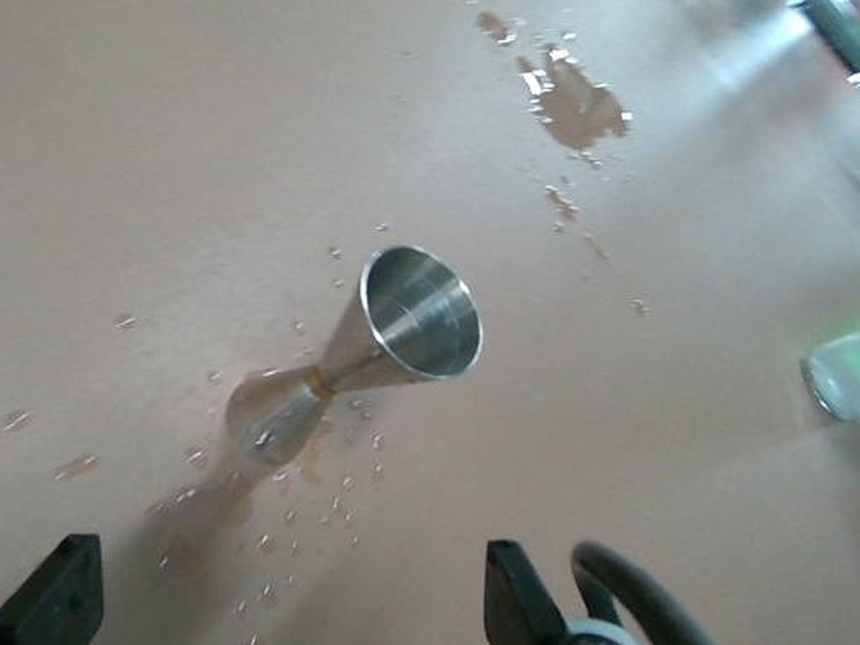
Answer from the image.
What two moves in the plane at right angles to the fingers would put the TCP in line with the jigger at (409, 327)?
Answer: 0.036 m right; 0.056 m up
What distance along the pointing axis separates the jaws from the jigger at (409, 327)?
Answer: 0.070 m
